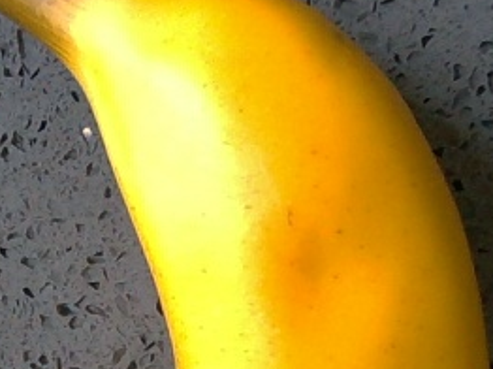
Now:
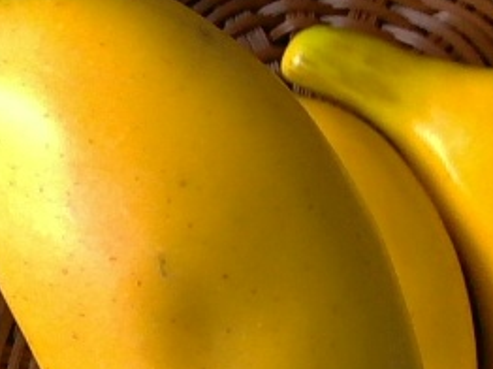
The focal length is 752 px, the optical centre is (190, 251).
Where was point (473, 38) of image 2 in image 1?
out of view
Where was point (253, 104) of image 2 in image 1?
moved
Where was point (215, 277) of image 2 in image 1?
moved
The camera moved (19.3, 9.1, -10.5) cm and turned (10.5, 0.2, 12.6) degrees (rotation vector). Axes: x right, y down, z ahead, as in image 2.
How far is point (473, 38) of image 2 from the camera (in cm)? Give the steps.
Same point in image 1: out of view, so can't triangulate
Estimated depth: about 17.9 cm
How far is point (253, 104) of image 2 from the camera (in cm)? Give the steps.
Same point in image 1: it moved, so can't triangulate
Estimated depth: about 7.0 cm
